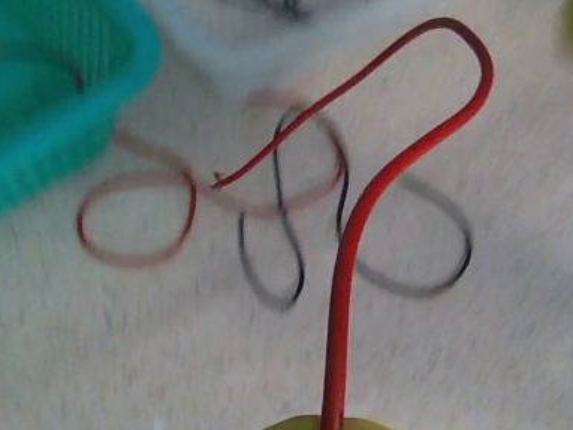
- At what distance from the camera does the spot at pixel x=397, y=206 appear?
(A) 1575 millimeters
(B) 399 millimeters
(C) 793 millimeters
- B
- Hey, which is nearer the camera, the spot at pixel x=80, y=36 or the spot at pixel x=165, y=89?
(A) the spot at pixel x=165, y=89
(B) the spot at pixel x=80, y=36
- B
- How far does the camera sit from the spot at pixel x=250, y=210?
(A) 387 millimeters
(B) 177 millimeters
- A
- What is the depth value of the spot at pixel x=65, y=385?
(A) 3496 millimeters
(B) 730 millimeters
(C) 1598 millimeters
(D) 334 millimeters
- D
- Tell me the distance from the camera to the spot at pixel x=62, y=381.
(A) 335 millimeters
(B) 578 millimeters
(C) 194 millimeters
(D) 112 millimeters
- A
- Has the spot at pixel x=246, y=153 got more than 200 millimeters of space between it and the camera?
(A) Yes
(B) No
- A
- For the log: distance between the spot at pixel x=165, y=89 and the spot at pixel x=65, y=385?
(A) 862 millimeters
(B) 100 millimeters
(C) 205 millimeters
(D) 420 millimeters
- C
